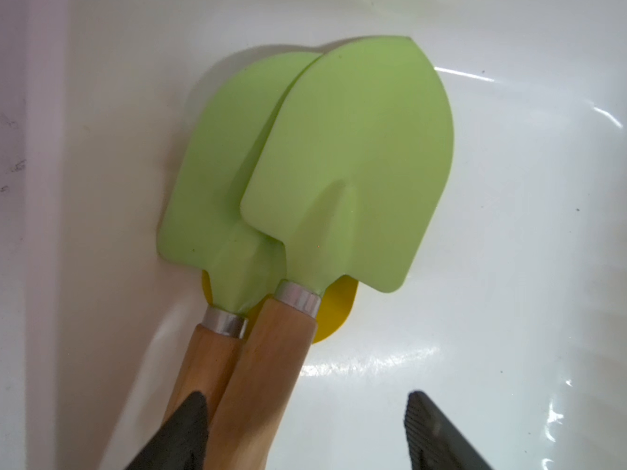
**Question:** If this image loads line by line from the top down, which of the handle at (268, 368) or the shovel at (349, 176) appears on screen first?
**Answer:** The shovel

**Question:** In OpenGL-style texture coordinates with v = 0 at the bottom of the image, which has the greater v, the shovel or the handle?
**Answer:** The shovel

